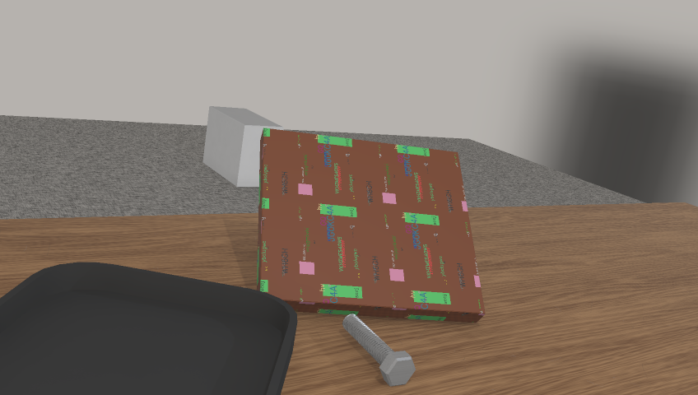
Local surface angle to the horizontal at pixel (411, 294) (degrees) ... 40
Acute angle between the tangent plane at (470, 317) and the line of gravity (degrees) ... 40
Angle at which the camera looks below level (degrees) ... 15
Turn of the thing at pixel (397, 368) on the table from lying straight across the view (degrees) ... 62
